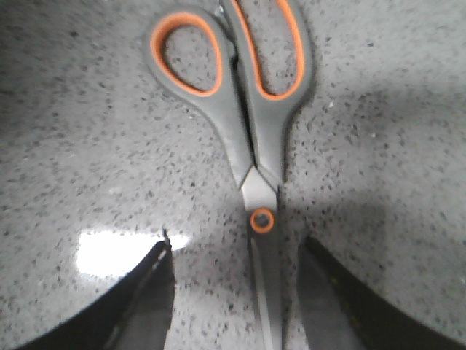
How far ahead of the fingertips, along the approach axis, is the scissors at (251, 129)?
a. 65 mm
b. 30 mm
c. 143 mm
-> a
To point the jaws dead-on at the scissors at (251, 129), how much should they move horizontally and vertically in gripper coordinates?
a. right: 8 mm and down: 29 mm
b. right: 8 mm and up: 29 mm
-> b
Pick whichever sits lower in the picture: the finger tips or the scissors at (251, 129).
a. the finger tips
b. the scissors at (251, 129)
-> a
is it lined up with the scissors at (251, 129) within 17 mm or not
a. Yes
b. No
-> b
